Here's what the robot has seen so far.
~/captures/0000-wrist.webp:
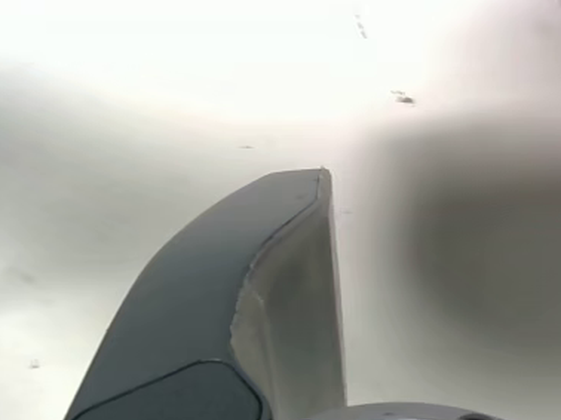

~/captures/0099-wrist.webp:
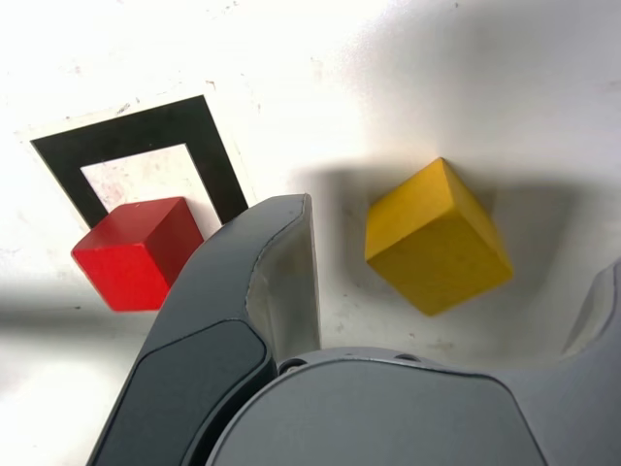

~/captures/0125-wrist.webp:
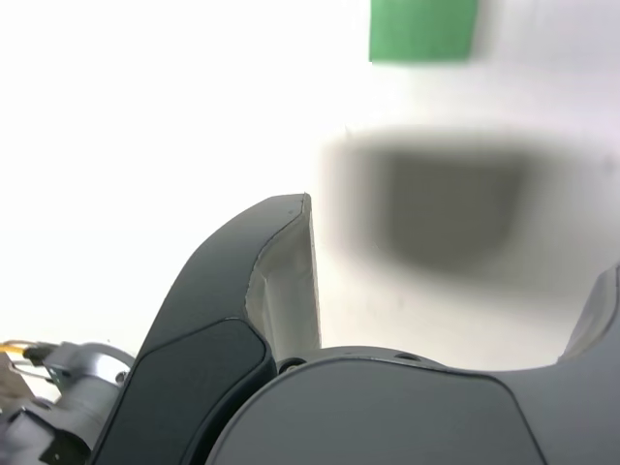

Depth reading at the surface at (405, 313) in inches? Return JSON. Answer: {"answer_in": 10.6}
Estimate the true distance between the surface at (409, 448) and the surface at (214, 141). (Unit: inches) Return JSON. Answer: {"answer_in": 8.6}
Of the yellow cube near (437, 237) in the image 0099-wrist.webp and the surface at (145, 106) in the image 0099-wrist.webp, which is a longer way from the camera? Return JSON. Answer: {"answer": "surface at (145, 106) in the image 0099-wrist.webp"}
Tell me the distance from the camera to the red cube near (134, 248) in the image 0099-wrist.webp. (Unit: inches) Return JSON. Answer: {"answer_in": 6.4}
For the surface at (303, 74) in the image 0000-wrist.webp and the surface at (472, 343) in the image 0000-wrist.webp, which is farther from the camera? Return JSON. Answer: {"answer": "surface at (472, 343) in the image 0000-wrist.webp"}
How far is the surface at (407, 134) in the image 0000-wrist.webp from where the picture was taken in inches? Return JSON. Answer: {"answer_in": 8.3}
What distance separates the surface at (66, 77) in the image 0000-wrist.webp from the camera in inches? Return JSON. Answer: {"answer_in": 9.6}
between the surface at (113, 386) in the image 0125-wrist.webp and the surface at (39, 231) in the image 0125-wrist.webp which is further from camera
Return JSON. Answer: {"answer": "surface at (113, 386) in the image 0125-wrist.webp"}
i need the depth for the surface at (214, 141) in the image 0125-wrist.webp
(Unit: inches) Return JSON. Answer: {"answer_in": 9.3}
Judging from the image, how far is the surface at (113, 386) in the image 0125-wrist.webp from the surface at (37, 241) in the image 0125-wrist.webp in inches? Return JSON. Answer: {"answer_in": 6.5}
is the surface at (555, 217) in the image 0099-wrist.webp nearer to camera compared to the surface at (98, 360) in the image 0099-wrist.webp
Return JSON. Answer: {"answer": true}
